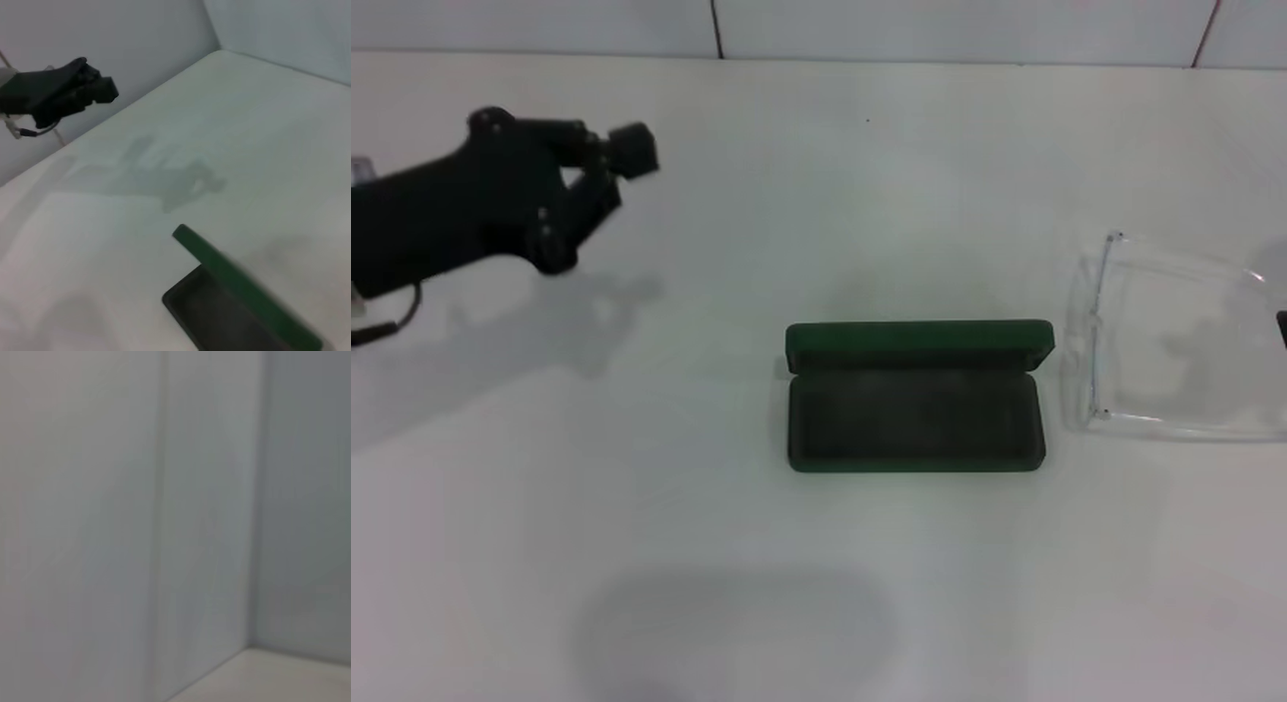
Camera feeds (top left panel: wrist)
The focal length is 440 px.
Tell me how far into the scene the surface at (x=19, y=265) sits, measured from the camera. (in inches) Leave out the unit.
24.6

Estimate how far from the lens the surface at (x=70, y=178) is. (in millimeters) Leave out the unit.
741

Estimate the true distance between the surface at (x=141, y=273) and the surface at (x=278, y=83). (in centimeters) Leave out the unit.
37.3

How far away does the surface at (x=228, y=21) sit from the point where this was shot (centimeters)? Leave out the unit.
79.8

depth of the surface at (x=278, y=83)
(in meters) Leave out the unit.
0.696

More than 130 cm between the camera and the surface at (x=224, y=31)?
nope

